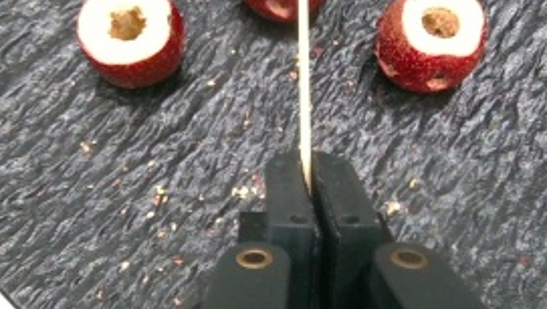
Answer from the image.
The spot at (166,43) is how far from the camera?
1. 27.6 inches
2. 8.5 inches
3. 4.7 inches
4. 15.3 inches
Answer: 3
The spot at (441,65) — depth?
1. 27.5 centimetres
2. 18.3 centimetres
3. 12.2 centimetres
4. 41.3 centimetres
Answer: 3
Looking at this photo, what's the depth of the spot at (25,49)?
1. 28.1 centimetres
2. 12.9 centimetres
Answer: 2
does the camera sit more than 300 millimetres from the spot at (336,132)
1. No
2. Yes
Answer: 1
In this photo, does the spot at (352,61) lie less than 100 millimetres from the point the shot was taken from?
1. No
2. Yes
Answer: 1
